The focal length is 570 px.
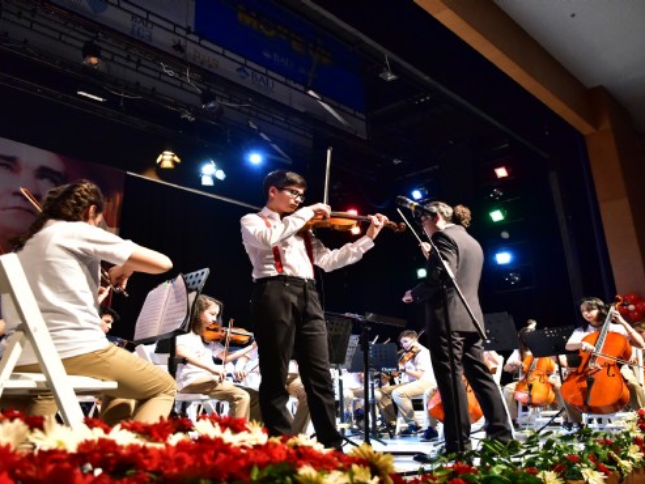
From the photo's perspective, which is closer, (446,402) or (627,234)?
(446,402)

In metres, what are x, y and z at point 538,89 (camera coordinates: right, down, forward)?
(2.74, -1.93, 7.31)

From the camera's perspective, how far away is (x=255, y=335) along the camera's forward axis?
2.90 meters

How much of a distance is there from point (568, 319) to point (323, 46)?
5.90m

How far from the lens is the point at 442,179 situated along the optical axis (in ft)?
35.1

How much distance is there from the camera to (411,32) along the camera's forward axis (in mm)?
5815

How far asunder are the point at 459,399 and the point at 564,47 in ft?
19.3

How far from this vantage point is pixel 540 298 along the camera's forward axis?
9901 millimetres

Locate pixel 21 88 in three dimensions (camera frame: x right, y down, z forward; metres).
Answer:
(-4.03, -2.06, 7.60)

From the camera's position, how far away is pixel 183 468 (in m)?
1.00

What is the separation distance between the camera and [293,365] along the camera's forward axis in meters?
7.01

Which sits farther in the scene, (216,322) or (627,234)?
(627,234)

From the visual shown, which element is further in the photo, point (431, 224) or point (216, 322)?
point (216, 322)

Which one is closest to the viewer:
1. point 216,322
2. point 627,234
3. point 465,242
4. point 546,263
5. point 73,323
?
point 73,323

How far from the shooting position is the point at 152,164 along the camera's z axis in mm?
9280

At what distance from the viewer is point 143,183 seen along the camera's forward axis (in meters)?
9.16

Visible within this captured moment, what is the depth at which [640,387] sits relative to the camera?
216 inches

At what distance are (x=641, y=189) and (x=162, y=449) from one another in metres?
9.92

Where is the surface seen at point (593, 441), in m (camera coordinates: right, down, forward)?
(1.20, 0.89, 2.57)

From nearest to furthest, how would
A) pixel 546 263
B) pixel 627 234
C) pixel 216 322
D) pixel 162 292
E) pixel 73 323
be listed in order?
pixel 73 323, pixel 162 292, pixel 216 322, pixel 627 234, pixel 546 263

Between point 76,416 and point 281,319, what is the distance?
1.35 metres

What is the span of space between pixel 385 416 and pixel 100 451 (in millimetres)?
6883

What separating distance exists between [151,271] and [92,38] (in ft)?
19.3
